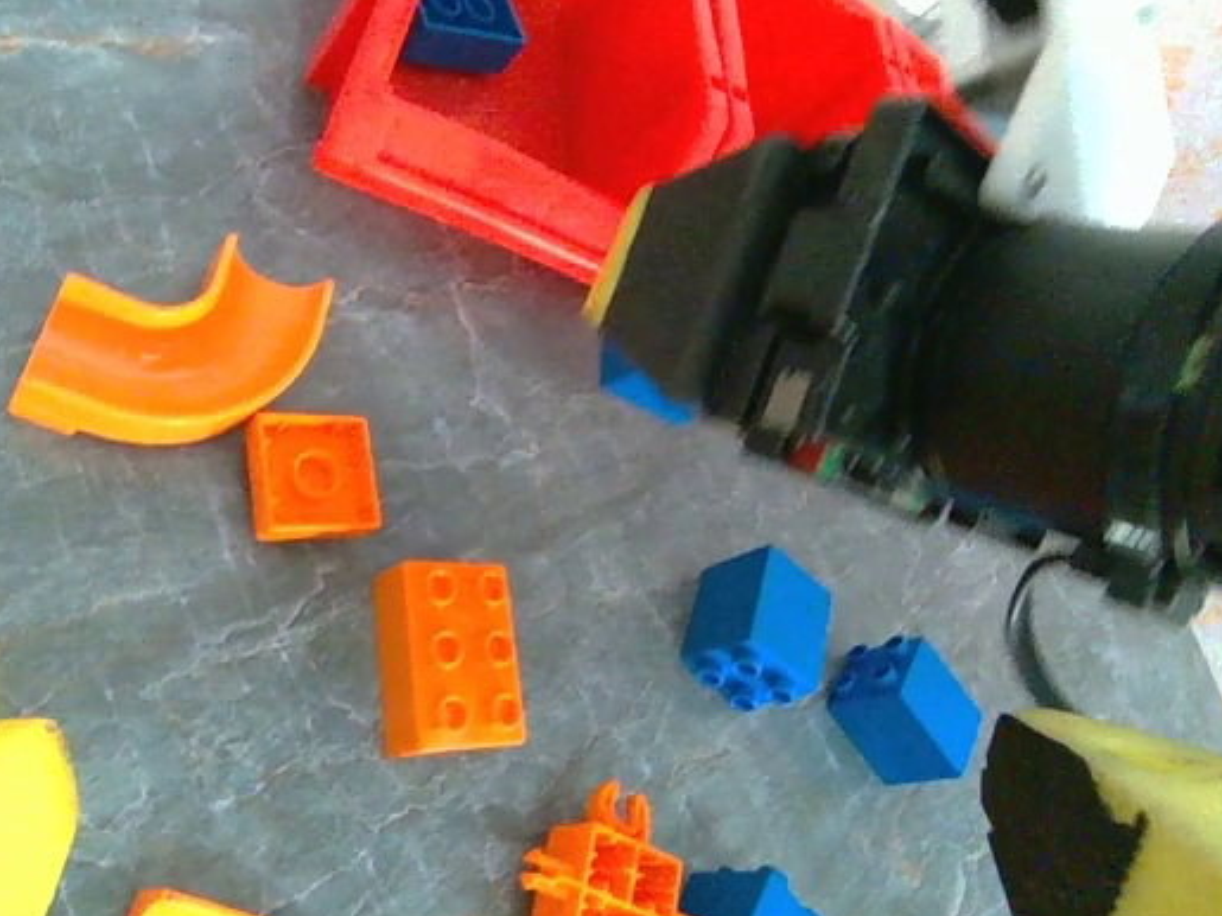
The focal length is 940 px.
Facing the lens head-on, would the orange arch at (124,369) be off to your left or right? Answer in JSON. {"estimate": "right"}
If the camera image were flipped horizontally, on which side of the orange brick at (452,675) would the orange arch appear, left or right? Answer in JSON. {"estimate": "right"}
